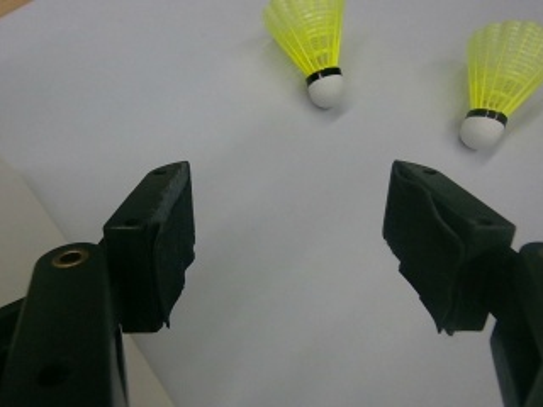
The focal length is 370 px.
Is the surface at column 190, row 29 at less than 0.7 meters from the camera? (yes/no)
Yes
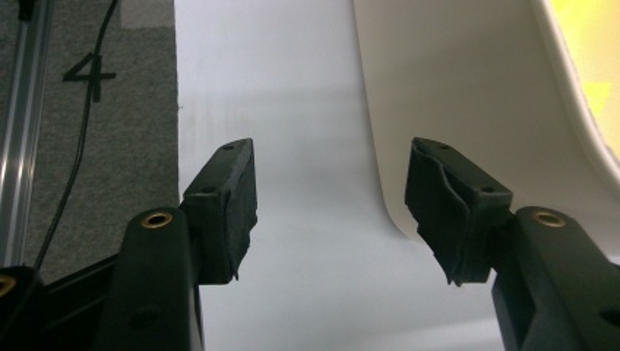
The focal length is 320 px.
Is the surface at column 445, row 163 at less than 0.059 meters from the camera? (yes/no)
No
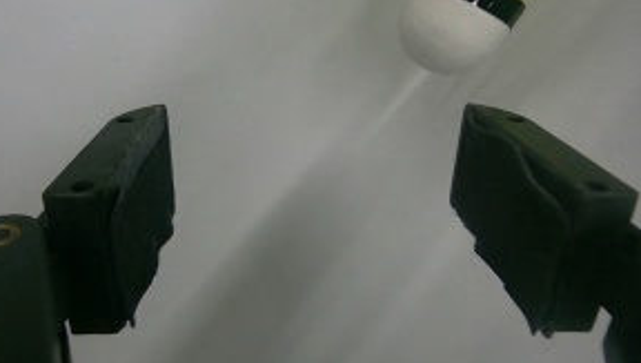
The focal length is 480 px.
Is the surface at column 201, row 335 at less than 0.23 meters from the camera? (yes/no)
Yes
